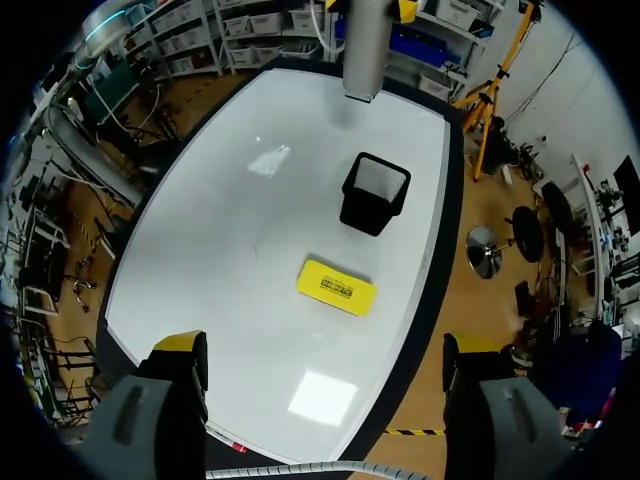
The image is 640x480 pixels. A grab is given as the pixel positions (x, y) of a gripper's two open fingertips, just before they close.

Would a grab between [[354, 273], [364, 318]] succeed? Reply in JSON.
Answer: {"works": true}

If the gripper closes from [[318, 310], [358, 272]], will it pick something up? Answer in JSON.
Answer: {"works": true}

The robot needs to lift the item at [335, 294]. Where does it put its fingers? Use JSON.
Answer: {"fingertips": [[326, 311], [344, 269]]}

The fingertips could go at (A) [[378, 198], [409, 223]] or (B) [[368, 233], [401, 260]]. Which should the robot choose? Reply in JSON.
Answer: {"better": "A", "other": "misses"}

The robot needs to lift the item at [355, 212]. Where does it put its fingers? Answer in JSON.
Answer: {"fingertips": [[337, 198], [396, 219]]}

